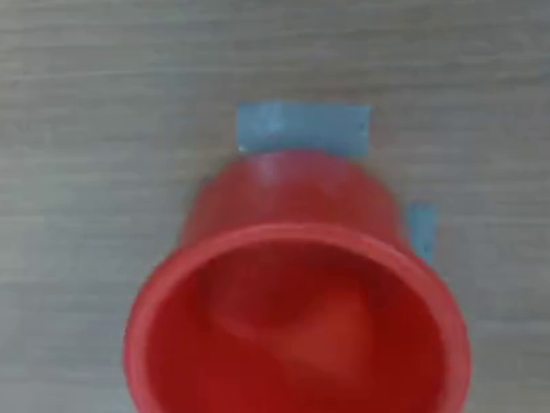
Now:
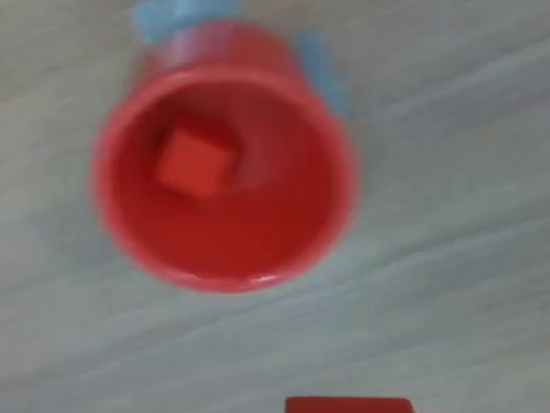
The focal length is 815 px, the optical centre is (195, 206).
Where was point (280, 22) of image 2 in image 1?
[402, 183]
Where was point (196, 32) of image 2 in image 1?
[311, 163]
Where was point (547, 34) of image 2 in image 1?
out of view
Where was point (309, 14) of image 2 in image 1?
[439, 186]
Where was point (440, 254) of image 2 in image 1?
out of view
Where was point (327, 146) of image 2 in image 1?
[444, 367]
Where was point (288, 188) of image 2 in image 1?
[344, 370]
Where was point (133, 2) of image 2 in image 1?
[249, 100]
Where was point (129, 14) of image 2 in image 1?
[238, 111]
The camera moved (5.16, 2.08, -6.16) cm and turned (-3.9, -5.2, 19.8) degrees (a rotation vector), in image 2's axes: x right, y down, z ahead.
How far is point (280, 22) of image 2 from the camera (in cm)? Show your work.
Match in image 1: (402, 183)
Lens distortion: small
Without the rotation = (402, 183) rotated by (3.9, 5.2, -19.8) degrees = (453, 43)
Shift in x = 453 − 280 = 173 px
Pixels from centre = 453 − 195 = 258 px
Depth = (focal length × move right − pixels from centre × move ahead) / shift = (815 × 5.16 − 258 × (-6.16)) / 173 = (4205.4 − (-1589.28)) / 173 = 5794.68 / 173 = 33.5 cm
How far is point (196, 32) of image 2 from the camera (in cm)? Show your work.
Match in image 1: (311, 163)
Lens distortion: small
Without the rotation = (311, 163) rotated by (3.9, 5.2, -19.8) degrees = (356, 56)
Shift in x = 356 − 196 = 160 px
Pixels from centre = 356 − 195 = 161 px
Depth = (focal length × move right − pixels from centre × move ahead) / shift = (815 × 5.16 − 161 × (-6.16)) / 160 = (4205.4 − (-991.76)) / 160 = 5197.16 / 160 = 32.5 cm
